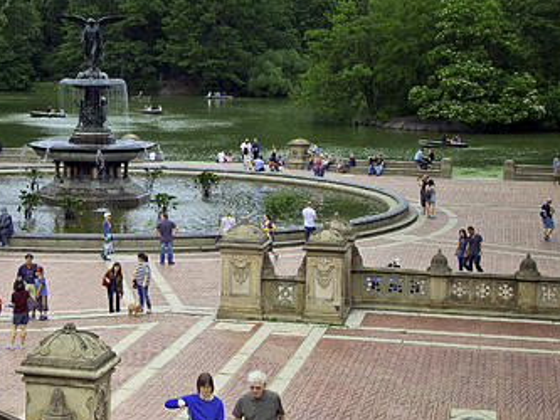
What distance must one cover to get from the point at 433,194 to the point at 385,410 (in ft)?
68.0

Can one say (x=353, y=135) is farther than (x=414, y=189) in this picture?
Yes

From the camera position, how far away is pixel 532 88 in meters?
74.8

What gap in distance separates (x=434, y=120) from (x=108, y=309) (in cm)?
5973

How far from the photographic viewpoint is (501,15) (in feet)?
257

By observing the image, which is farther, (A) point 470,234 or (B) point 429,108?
(B) point 429,108

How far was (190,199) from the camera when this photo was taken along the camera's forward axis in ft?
120

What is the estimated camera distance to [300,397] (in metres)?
15.8

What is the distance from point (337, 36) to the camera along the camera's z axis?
80.9 meters

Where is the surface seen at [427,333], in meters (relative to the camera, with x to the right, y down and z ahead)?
(2.47, 2.09, 19.93)

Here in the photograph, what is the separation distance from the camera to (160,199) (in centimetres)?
3049

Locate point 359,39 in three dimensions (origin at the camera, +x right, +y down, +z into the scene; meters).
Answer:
(5.48, -12.06, 80.79)

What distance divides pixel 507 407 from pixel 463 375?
1.58 metres

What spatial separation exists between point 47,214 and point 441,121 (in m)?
49.6

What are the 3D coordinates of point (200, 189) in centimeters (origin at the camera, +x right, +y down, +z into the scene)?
(-269, -71, 3838)

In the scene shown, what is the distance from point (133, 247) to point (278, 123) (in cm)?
5392

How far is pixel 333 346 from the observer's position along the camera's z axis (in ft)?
61.8

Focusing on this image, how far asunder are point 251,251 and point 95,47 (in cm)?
1873

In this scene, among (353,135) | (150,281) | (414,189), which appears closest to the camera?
(150,281)

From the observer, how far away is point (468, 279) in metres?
21.5

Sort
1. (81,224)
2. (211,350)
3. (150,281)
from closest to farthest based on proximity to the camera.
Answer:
(211,350)
(150,281)
(81,224)

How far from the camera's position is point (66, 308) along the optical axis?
21.4 meters

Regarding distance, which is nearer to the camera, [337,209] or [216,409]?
[216,409]
